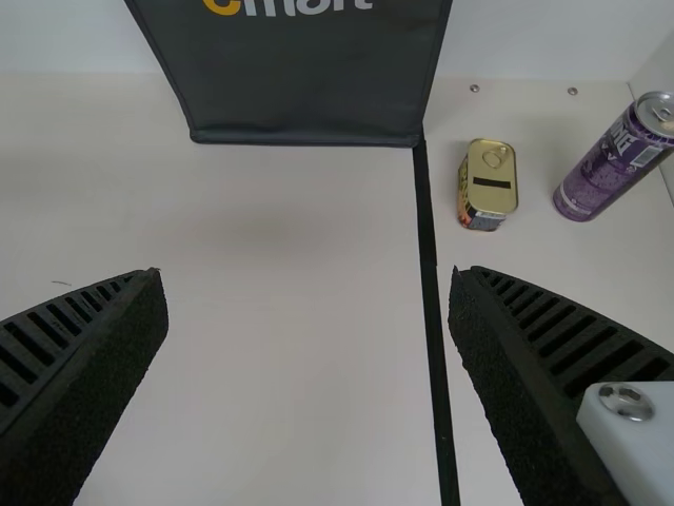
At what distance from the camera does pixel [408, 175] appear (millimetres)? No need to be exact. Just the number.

520

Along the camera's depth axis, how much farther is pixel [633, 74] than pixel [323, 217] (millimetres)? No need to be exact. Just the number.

95

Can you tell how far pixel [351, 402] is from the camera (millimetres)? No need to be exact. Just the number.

407

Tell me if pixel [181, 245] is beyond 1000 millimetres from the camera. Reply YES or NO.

NO.

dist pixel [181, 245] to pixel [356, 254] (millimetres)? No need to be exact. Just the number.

201

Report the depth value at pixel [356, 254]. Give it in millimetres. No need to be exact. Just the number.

473

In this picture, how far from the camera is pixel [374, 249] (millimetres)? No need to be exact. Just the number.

476

